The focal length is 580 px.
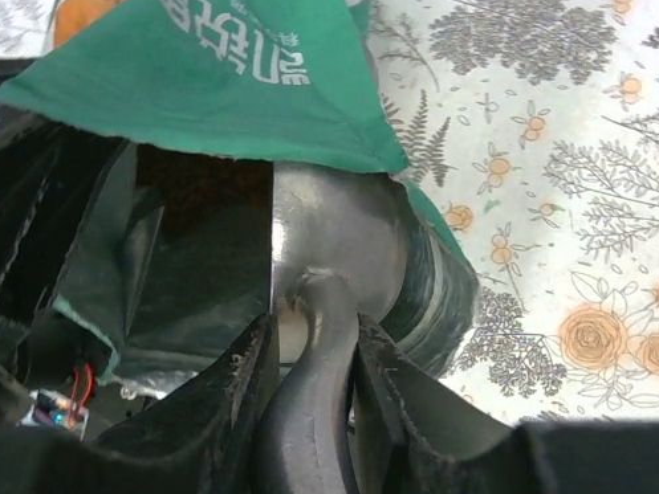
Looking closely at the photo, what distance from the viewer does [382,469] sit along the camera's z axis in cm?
8.6

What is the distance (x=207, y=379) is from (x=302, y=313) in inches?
1.74

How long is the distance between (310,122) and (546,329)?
0.909 feet

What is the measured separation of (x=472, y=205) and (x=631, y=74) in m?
0.13

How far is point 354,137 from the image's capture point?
166 millimetres

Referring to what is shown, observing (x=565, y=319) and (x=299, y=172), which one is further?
(x=565, y=319)

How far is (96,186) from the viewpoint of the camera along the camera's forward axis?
0.532ft

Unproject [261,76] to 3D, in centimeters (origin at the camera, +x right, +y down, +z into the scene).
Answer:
(-2.1, -5.2, 17.6)

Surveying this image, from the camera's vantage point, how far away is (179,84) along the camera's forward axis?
0.16m

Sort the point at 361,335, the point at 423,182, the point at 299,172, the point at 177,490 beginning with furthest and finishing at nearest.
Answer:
the point at 423,182
the point at 299,172
the point at 361,335
the point at 177,490

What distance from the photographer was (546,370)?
379mm

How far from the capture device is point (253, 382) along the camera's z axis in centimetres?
9.9

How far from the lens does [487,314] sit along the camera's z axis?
0.39 metres

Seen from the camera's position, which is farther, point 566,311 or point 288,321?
point 566,311

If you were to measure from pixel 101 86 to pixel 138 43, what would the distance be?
0.02 meters

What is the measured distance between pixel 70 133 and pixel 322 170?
0.07m

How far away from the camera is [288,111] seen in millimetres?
167

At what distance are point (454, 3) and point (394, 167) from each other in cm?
30.0

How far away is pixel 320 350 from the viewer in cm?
11.7

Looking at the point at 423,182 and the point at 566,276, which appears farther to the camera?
the point at 423,182

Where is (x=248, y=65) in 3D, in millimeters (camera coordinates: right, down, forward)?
(-25, -55, 174)

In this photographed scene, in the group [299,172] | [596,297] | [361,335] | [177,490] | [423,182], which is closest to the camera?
[177,490]

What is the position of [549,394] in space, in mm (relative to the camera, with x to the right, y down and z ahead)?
(145, 97, 378)
